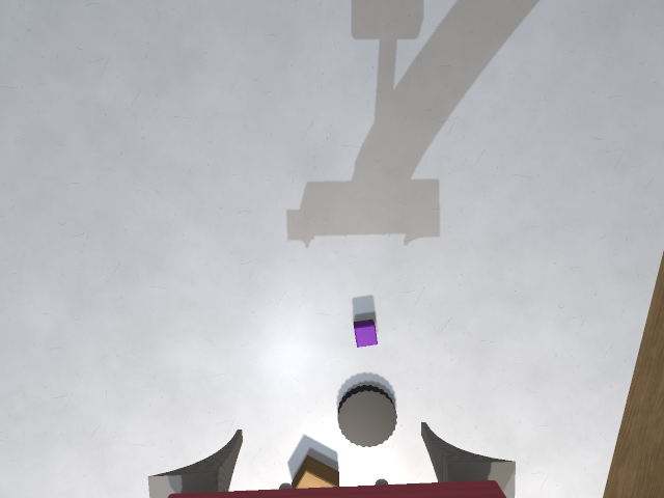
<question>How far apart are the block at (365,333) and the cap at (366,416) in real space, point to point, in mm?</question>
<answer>89</answer>
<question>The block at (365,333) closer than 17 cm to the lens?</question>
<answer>No.</answer>
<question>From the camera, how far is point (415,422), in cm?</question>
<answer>37.2</answer>
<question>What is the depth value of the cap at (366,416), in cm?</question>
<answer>35.8</answer>
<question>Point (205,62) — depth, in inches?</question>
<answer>13.4</answer>
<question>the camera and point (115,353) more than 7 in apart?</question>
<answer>Yes.</answer>
